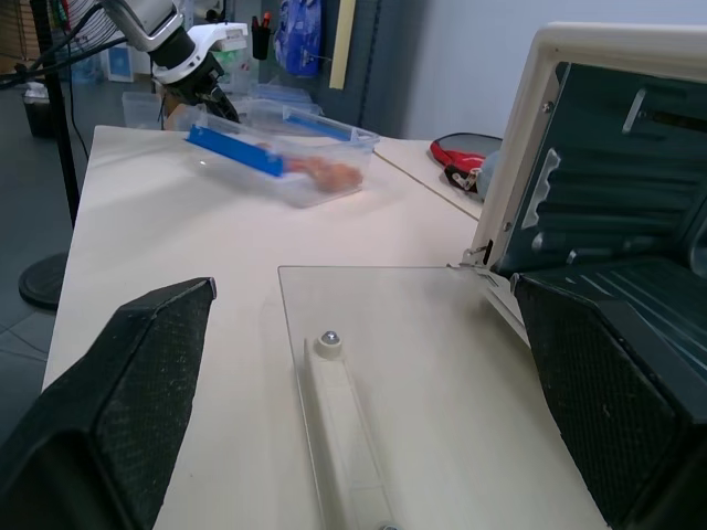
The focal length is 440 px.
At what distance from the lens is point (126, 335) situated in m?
0.067

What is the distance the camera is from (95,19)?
45.5 cm

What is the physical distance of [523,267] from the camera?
12.24 inches

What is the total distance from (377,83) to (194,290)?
3.270 feet

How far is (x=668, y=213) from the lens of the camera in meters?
0.328

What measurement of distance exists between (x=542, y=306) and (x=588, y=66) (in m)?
0.224

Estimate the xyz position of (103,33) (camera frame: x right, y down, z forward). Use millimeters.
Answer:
(-269, -253, 475)

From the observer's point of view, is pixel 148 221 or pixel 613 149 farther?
pixel 148 221

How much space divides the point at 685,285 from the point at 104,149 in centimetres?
58.3

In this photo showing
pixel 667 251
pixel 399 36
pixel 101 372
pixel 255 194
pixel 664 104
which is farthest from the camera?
pixel 399 36

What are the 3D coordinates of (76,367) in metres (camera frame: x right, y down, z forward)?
(-0.039, 0.015, 0.062)

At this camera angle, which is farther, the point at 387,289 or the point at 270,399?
the point at 387,289

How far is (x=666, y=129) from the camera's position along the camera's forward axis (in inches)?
11.26

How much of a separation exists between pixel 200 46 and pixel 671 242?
0.484 metres

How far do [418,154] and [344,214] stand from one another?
307 millimetres

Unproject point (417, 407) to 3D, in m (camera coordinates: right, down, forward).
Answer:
(0.036, 0.075, 0.228)

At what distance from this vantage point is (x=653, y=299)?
0.952 feet

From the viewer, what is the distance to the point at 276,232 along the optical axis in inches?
15.48

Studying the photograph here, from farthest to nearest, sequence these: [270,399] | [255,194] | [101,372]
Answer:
1. [255,194]
2. [270,399]
3. [101,372]

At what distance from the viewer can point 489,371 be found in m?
0.260

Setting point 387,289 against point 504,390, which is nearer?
point 504,390

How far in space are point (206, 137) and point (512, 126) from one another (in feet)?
1.063

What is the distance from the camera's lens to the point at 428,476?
0.633ft
